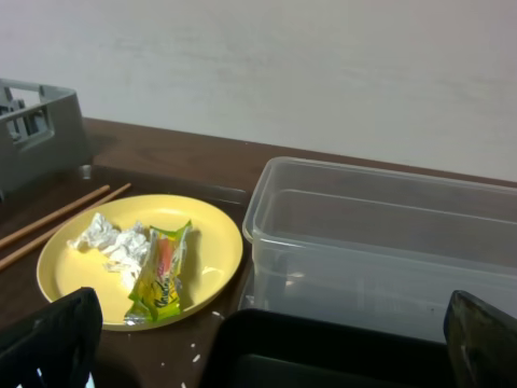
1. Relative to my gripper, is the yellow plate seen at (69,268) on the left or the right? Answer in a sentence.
In the photo, the yellow plate seen at (69,268) is found to the left of the gripper.
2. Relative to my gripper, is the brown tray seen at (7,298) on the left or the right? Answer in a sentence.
In the photo, the brown tray seen at (7,298) is found to the left of the gripper.
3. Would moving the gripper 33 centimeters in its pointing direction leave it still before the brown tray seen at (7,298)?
No.
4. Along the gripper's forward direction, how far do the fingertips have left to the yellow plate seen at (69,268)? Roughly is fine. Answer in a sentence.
The forward distance from the fingertips along the gripper's axis to the yellow plate seen at (69,268) is 8 inches.
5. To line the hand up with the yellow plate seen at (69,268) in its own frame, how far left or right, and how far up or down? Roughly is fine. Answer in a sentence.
To center the yellow plate seen at (69,268) on the tool axis, the gripper moves 7 inches left and 5 inches down.
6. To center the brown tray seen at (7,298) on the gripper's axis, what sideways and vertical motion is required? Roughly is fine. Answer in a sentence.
The in-plane displacement from the gripper axis to the brown tray seen at (7,298) amounts to 9 inches left and 5 inches down.
